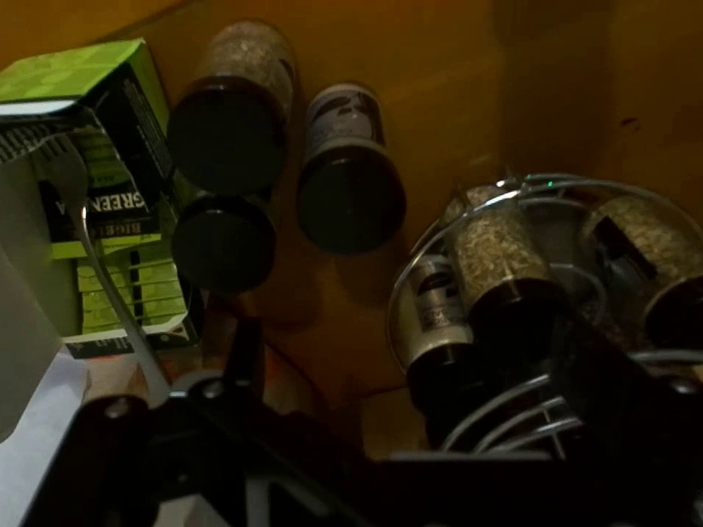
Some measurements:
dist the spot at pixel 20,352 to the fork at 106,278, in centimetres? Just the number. 5.0
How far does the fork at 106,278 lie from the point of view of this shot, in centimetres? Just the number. 25.5
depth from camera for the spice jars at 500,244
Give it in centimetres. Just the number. 25.5
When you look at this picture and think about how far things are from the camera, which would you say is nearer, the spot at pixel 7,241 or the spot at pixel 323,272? spot at pixel 7,241
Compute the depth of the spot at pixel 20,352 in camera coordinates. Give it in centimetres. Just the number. 23.8
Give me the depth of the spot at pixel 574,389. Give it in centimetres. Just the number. 15.2
